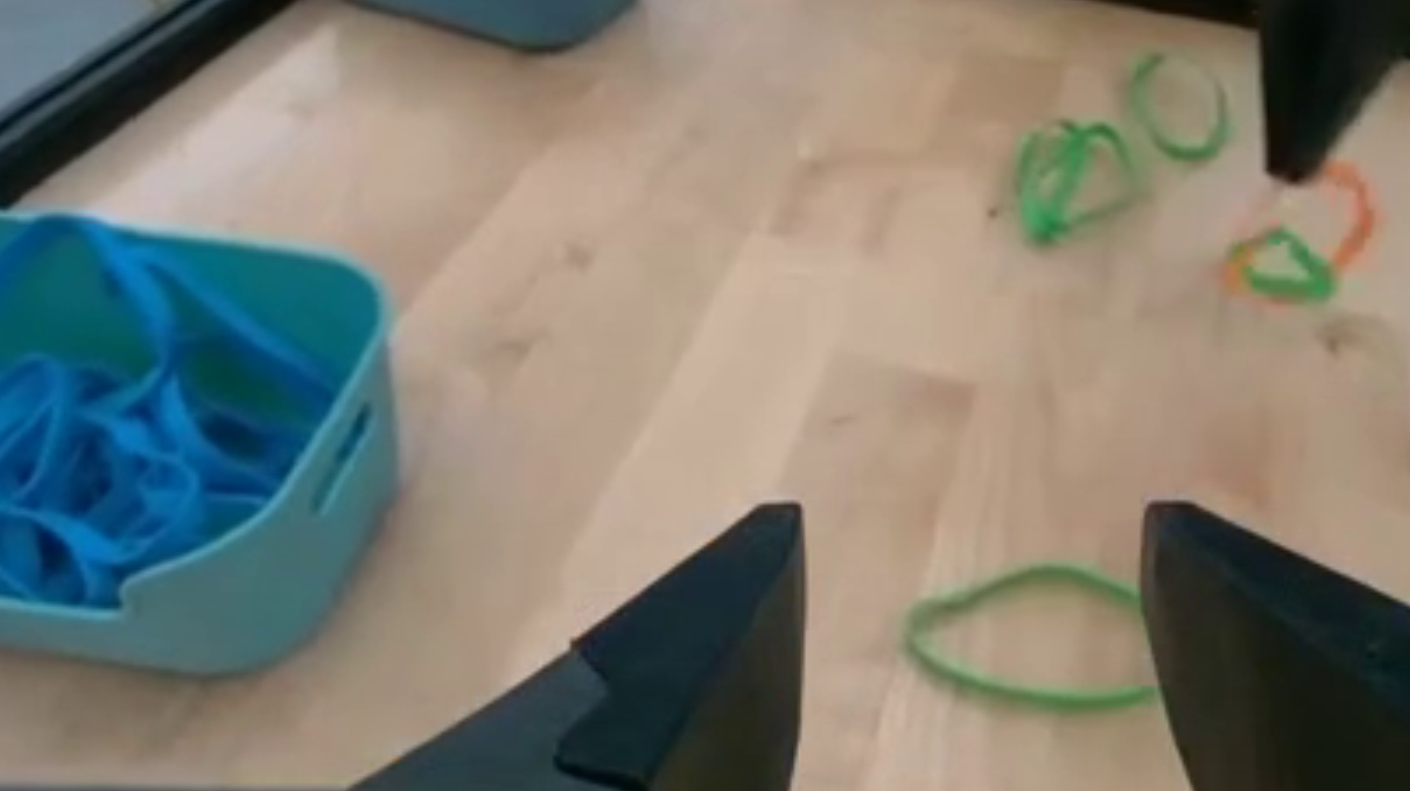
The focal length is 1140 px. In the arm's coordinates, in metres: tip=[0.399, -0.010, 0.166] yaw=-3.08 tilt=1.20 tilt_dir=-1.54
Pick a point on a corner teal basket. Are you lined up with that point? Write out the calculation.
Corner teal basket: at (225, 607)
Going straight down, the gripper lands: below the image
Offset right in the image: about -0.145 m
Offset up in the image: about 0.085 m
Image right, in the arm's axes = (cos(yaw), sin(yaw)) = (cos(-3.08), sin(-3.08)) = (-0.998, -0.062)
Image up, in the arm's axes = (-sin(yaw), cos(yaw)) = (0.062, -0.998)
Move = offset right * image right + offset up * image up = -0.145 * (-0.998, -0.062) + 0.085 * (0.062, -0.998) = (0.150, -0.076) m
Goal = tip + move = (0.399, -0.010) + (0.150, -0.076) = (0.549, -0.086) m
Distance to move = sqrt(0.150^2 + (-0.076)^2) = 0.168 m
Lined up (within 0.02 m)? 0.168 >= 0.02, so no
